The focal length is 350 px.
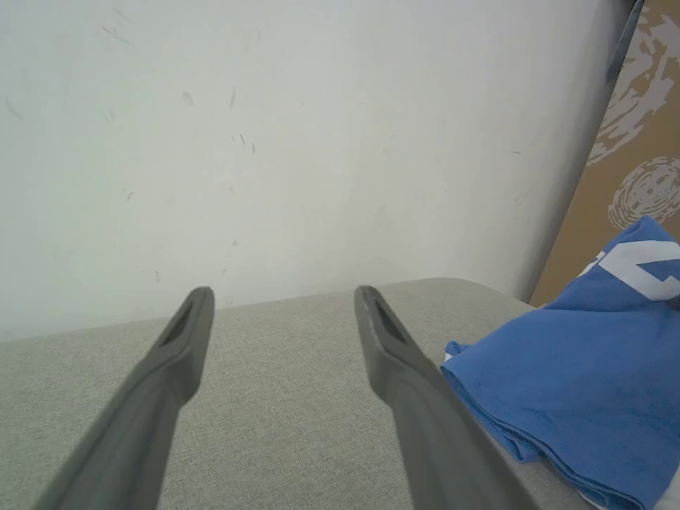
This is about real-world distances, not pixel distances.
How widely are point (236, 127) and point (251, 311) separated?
0.261 metres

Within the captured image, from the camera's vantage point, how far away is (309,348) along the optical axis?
0.373m

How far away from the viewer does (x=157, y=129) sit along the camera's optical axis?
0.426 meters

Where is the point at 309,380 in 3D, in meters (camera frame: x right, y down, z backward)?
(-0.029, 0.115, -0.324)

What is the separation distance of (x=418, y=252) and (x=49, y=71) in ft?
2.323

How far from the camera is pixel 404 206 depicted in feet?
2.392

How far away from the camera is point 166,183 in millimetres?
460

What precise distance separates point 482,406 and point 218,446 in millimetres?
214

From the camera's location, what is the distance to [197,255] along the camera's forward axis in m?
0.528

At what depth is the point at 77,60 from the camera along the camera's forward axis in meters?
0.350

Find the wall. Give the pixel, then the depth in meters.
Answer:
(200, 106), 0.443 meters

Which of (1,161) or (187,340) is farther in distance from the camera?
(1,161)

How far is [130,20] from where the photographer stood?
1.194 ft

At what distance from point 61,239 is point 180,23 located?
0.315m

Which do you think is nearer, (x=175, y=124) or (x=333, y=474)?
(x=333, y=474)

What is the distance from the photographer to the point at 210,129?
0.463m

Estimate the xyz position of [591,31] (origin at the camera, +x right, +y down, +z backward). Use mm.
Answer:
(574, -511, -826)

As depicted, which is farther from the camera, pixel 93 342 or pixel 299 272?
pixel 299 272
